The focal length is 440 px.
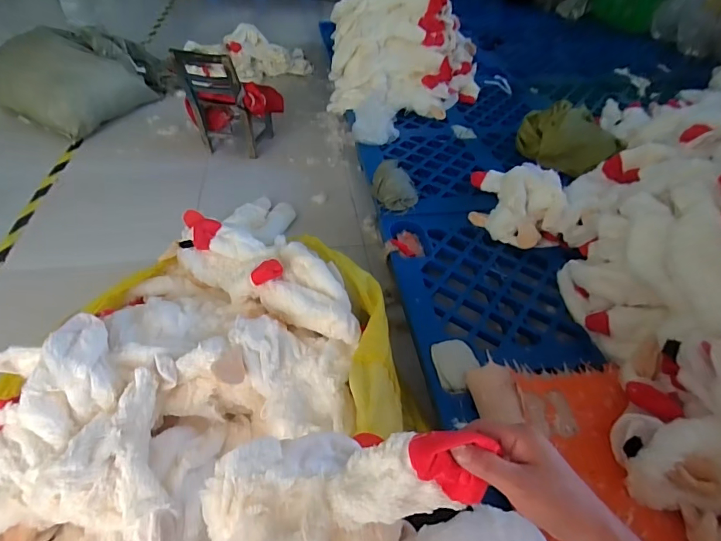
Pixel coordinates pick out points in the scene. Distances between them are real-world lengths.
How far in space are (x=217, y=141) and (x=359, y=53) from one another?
0.822m

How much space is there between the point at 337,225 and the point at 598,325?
3.077ft

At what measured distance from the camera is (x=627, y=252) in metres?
1.079

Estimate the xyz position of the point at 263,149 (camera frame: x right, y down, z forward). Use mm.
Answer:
(-467, -582, 2105)

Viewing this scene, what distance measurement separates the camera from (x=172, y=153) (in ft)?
6.693

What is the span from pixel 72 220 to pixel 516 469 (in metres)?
1.777

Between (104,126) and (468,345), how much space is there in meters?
2.112

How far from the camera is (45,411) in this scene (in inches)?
30.75

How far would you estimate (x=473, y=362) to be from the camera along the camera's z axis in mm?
1004

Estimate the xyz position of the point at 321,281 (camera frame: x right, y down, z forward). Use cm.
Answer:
(-9.2, 2.7, 103.4)

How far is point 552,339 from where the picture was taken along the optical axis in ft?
3.657

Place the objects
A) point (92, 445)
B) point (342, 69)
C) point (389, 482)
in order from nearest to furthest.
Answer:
point (389, 482) < point (92, 445) < point (342, 69)

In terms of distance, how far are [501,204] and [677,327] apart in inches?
25.76

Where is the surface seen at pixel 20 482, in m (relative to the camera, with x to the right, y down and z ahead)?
(-0.577, 0.359, 0.744)

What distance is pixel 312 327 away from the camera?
3.336 feet

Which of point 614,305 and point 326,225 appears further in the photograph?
point 326,225

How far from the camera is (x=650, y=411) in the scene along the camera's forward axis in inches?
33.44

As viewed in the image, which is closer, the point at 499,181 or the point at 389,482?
the point at 389,482

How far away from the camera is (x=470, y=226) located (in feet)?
4.770

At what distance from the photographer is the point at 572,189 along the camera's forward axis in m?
1.634

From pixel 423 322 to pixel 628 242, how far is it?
1.769 feet

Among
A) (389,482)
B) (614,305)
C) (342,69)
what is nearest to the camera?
(389,482)

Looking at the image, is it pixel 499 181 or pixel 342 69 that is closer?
pixel 499 181
